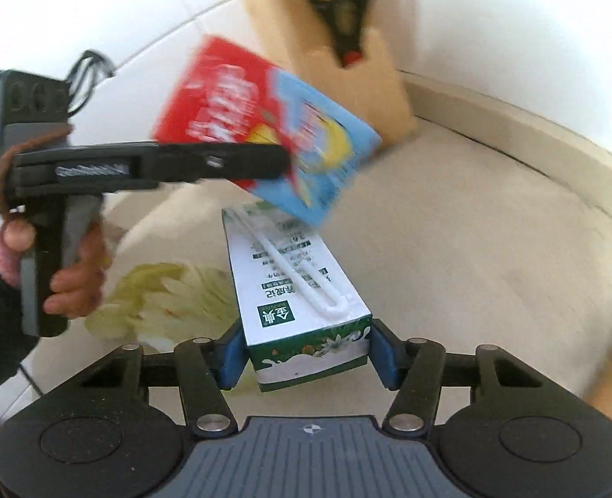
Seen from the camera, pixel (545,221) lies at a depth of 6.7 inches.
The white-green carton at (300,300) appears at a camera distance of 4.5 inches.
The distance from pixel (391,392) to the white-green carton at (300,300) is 3.2 inches.
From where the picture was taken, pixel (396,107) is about 9.8 inches away.
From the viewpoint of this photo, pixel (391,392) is 6.0 inches away.
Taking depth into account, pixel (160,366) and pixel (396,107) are 10.0 inches apart.
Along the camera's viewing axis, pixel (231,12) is 11.9 inches out.
